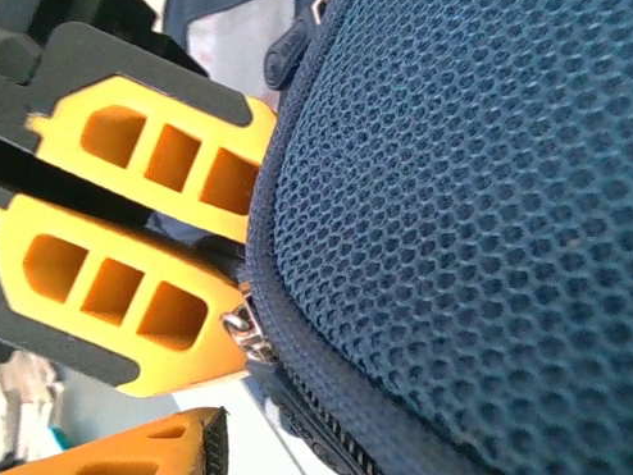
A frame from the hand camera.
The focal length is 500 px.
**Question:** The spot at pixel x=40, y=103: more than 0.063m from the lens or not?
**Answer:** Yes

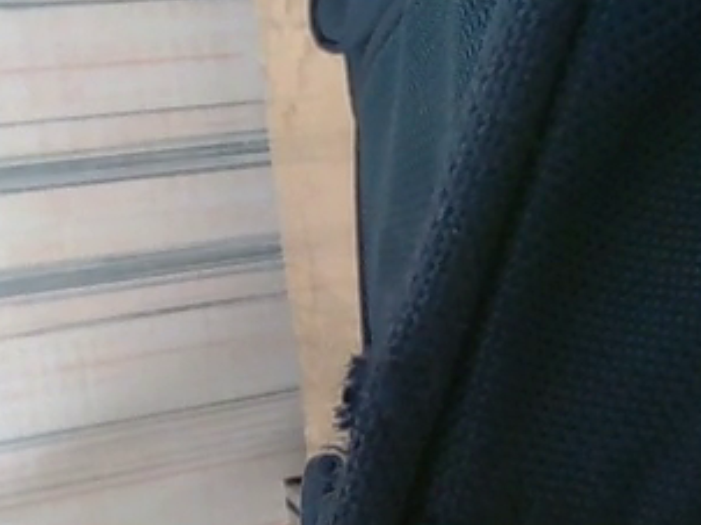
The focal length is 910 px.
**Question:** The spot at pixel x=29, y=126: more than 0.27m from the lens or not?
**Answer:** Yes

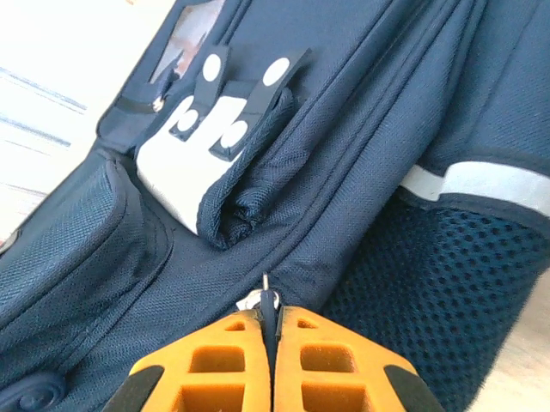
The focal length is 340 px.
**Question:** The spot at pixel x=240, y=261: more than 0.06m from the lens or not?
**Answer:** Yes

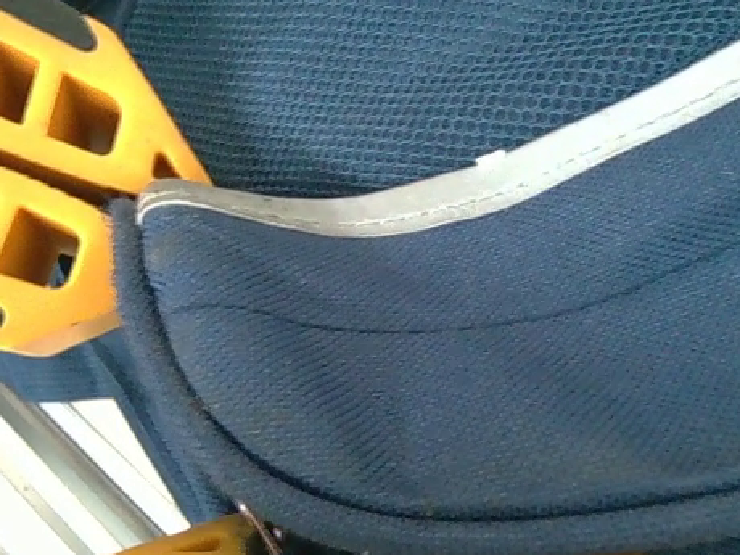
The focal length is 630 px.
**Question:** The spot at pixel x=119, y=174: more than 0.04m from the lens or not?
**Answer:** Yes

